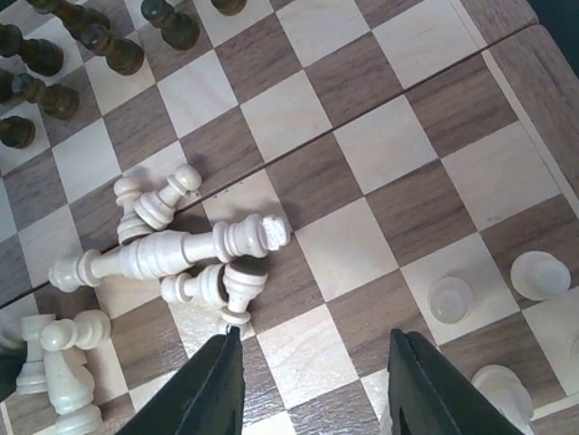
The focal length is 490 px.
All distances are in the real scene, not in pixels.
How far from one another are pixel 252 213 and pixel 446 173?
0.249ft

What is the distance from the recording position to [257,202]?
19.5 cm

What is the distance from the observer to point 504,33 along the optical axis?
0.564 ft

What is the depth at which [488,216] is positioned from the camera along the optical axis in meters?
0.17

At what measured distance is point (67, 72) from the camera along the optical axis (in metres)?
0.23

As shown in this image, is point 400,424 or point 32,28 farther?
point 32,28

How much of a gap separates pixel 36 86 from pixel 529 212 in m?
0.20

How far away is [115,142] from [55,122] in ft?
0.12

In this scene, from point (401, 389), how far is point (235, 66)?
156mm

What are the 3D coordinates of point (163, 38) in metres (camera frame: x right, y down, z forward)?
(-0.054, -0.077, 0.206)

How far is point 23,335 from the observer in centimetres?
20.9

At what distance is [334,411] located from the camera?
0.592 ft

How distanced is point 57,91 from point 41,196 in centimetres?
4.9

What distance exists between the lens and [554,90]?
0.17 metres

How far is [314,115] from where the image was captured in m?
0.19

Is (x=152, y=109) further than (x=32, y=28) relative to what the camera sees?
No

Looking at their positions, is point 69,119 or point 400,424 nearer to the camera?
point 400,424

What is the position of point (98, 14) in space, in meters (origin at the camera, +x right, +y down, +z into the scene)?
(-0.089, -0.095, 0.223)

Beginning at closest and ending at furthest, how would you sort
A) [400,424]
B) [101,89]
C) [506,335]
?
[400,424], [506,335], [101,89]

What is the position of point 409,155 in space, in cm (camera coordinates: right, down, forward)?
(4.4, -2.3, 17.9)

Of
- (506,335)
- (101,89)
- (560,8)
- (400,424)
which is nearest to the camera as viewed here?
(400,424)

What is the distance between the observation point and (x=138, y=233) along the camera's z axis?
0.635 feet
